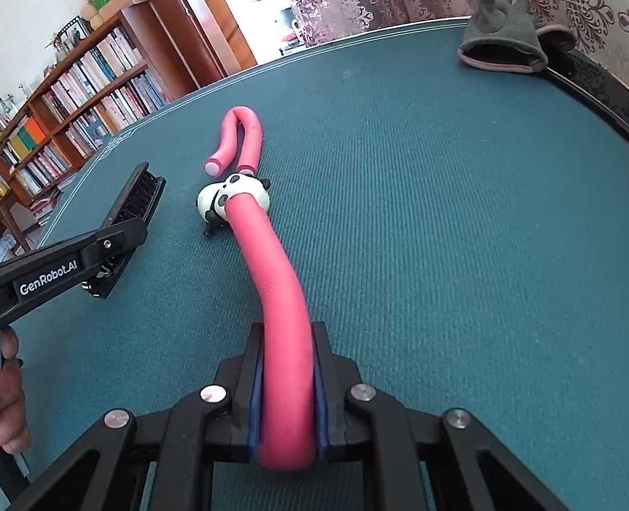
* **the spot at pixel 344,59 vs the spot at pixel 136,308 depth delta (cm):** 14.3
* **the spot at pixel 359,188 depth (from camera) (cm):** 18.4
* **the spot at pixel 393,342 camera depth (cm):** 12.2
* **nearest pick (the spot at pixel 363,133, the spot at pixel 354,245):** spot at pixel 354,245
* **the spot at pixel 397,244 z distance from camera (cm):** 15.2
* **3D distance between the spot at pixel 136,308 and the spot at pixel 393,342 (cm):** 16.3
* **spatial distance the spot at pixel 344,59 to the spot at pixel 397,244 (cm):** 29.1
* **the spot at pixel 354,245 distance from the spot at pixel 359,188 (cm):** 4.3
